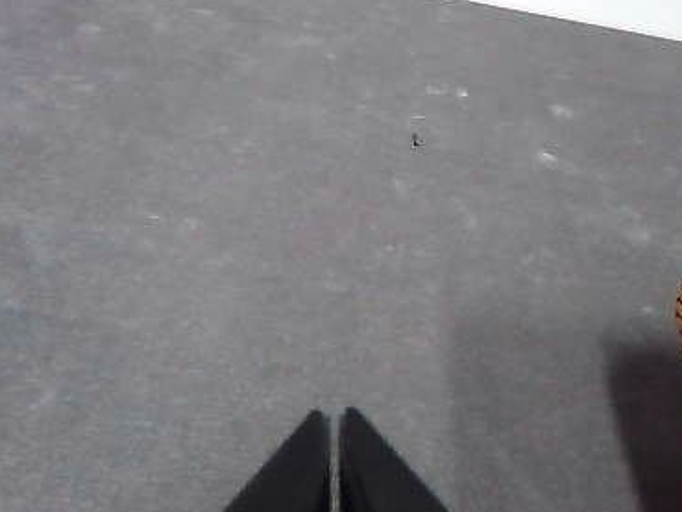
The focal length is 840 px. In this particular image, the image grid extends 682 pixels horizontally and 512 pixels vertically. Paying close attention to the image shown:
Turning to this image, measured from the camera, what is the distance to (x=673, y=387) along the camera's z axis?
0.341 m

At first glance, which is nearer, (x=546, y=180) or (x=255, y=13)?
(x=546, y=180)

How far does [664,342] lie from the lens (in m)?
0.364

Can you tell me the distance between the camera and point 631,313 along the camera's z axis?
1.244ft

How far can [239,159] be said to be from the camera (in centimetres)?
43.1

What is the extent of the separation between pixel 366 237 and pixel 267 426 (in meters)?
0.130

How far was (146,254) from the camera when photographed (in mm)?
354

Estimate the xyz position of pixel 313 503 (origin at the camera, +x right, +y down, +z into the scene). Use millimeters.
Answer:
(-3, 29, 98)

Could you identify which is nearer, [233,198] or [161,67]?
[233,198]

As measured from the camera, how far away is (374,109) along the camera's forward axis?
510 mm

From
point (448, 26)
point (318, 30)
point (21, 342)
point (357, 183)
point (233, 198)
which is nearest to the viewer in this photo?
point (21, 342)

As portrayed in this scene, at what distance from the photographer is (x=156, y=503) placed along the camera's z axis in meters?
0.255

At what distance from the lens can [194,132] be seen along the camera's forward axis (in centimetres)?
44.6

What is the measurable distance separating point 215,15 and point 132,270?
1.010 feet

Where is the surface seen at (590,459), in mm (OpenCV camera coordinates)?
(88, 72, 300)

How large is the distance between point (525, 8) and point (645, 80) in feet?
0.471

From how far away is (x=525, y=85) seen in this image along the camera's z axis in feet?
1.908

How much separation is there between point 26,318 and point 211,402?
7.7 cm

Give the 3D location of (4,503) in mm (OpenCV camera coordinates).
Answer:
(-97, 71, 246)

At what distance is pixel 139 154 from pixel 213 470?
20.0cm

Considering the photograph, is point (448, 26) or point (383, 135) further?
point (448, 26)

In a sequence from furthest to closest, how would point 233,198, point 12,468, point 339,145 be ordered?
point 339,145 > point 233,198 > point 12,468

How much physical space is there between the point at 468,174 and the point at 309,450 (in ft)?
1.192
